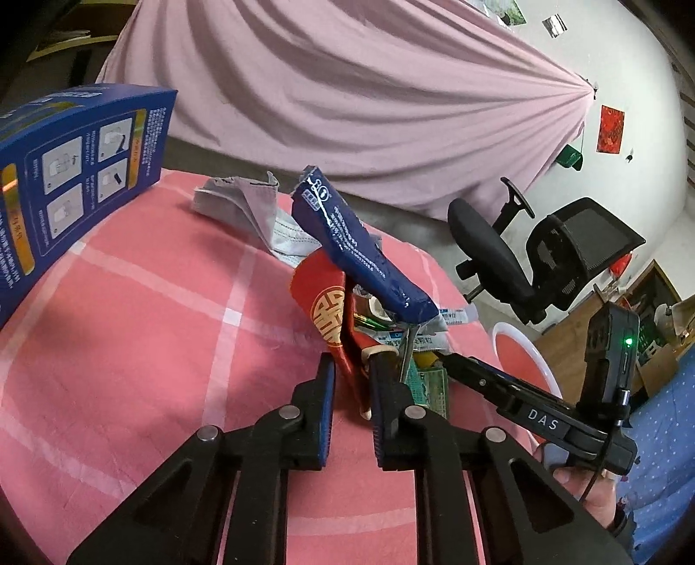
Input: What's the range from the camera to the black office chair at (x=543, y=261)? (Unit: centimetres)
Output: 88.6
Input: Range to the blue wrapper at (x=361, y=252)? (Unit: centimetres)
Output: 12.8
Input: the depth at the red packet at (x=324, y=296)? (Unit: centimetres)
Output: 12.2
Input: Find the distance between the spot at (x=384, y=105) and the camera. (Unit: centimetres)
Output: 76.2
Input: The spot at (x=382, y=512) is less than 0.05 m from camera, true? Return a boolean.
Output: false
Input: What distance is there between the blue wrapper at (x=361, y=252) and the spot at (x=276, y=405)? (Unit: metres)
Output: 0.097
